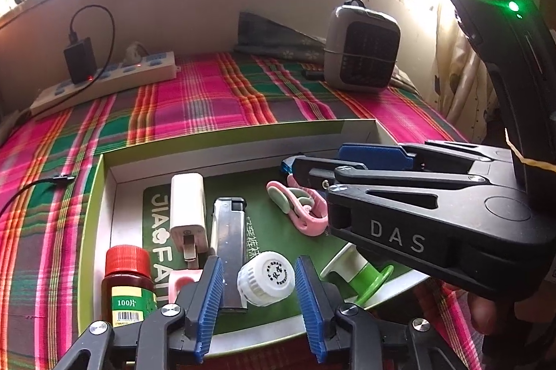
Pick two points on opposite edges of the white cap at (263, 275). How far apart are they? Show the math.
Real span ~ 2.6 cm
Edges: (256, 255), (274, 303)
Span in the image = sqrt((274 - 256)**2 + (303 - 255)**2) = 51 px
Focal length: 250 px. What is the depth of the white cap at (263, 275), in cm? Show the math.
Depth = focal length * real span / span in the image = 250 * 2.6 / 51 = 12.7 cm
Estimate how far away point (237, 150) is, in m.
0.190
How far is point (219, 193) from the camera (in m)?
0.182
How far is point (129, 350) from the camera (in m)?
0.062
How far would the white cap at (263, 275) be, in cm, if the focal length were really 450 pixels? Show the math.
Depth = focal length * real span / span in the image = 450 * 2.6 / 51 = 22.9 cm
